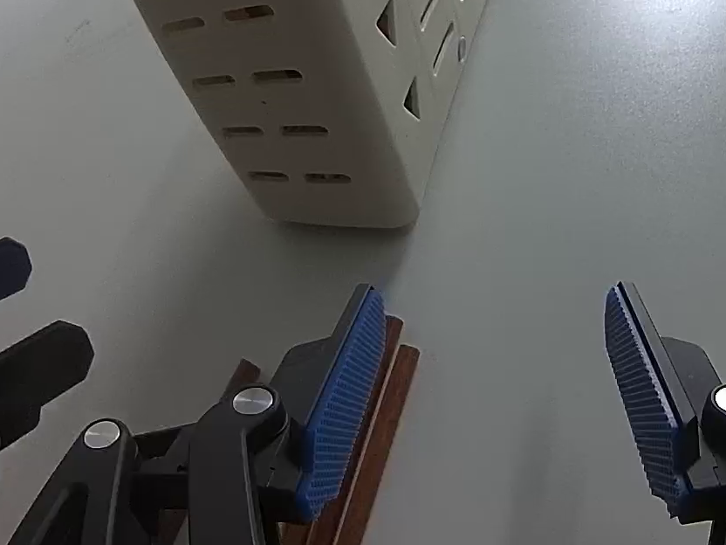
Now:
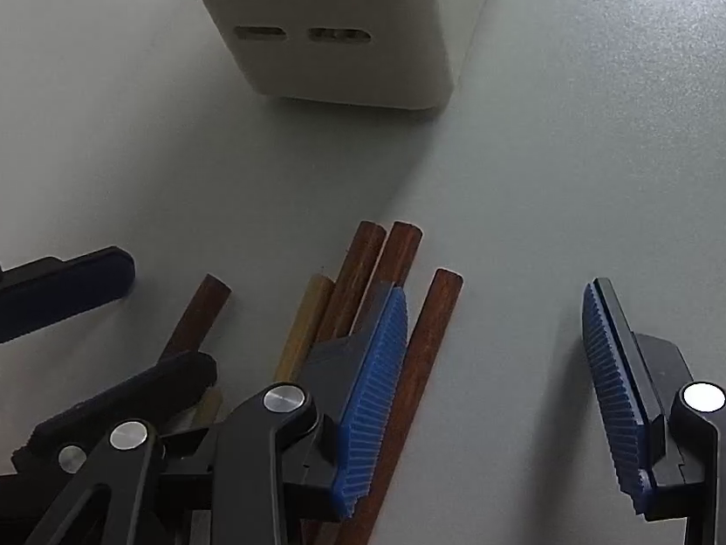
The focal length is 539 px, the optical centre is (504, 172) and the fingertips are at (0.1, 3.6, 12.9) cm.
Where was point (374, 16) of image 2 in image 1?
[352, 165]
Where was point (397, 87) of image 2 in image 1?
[376, 213]
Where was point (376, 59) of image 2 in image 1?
[357, 194]
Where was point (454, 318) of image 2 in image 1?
[415, 382]
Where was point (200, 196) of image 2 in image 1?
[226, 302]
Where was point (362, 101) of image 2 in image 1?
[350, 223]
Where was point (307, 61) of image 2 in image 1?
[305, 195]
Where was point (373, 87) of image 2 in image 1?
[357, 213]
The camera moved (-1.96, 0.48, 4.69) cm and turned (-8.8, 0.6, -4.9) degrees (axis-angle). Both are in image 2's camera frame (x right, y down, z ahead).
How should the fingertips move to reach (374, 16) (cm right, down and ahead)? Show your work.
In image 1: (352, 165)
Lens distortion: too large to triangulate
Depth by eye ~ 12.8 cm
Right of the camera ~ -3.2 cm
Down from the camera ~ -3.9 cm
From the fingertips = (right, down, depth) - fingertips = (-3.2, -3.9, 12.8) - (0.1, 3.6, 12.9) = (-3.3, -7.5, -0.1) cm
Between the fingers? no
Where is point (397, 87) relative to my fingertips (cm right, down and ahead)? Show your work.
In image 1: (376, 213)
Lens distortion: small
With the camera's turn undone = (376, 213) rotated by (8.8, -0.6, 4.9) degrees = (370, 119)
Disparity in y = 119 - 87 = 32 px
Pixels from centre = 119 - 172 = -53 px
Depth = (focal length * move down - pixels from centre * move ahead) / disparity = (539 * 0.48 - (-53) * 4.69) / 32 = (258.72 - (-248.57)) / 32 = 507.29 / 32 = 15.9 cm
Right of the camera = (x - centre x) * depth / focal length = (397 - 504) * 15.9 / 539 = -3.2 cm
Down from the camera = (y - centre y) * depth / focal length = (87 - 172) * 15.9 / 539 = -2.5 cm
From the fingertips = (right, down, depth) - fingertips = (-3.2, -2.5, 15.9) - (0.1, 3.6, 12.9) = (-3.3, -6.1, 3.0) cm
Between the fingers? no
